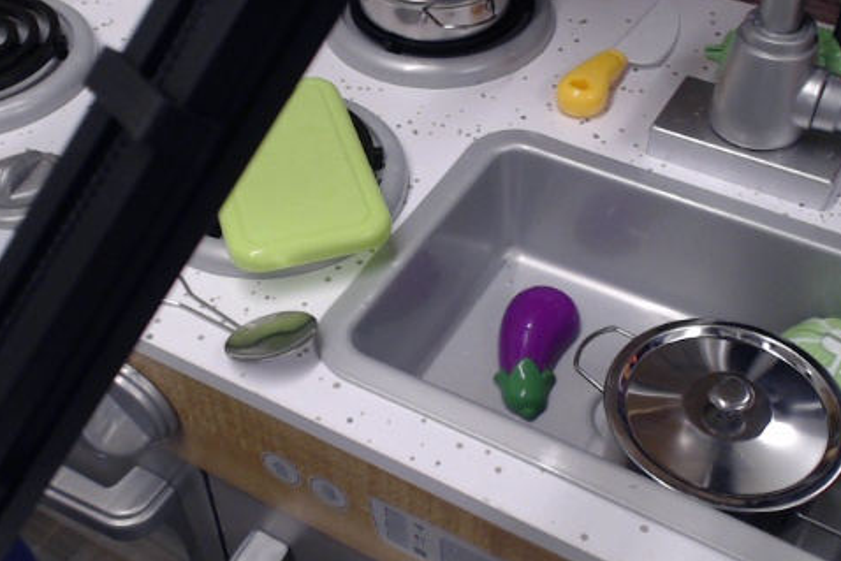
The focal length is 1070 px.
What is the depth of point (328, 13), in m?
0.177
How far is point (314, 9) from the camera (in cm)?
17.5
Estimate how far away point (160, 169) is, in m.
0.171
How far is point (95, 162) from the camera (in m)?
0.175
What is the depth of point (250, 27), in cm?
16.8
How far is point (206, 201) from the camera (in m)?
0.181
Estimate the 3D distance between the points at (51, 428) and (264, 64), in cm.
7.3
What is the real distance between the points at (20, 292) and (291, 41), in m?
0.062
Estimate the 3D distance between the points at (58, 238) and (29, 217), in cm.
1.0
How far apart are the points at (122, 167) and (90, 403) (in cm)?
4.5
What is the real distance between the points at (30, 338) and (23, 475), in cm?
2.9
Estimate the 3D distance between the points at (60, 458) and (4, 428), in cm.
1.5
